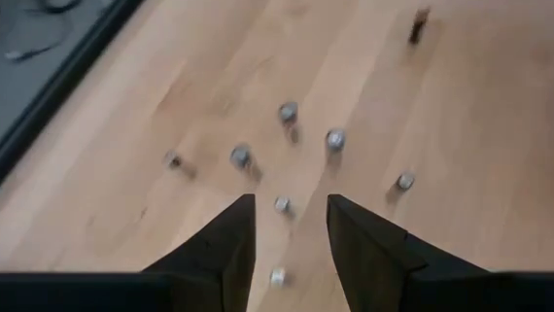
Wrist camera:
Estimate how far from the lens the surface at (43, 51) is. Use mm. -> 1641
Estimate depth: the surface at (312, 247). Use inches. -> 10.0
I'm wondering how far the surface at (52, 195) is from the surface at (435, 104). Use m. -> 0.380
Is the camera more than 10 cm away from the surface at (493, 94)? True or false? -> true
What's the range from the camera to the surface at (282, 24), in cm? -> 34.6
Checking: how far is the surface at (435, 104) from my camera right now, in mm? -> 285
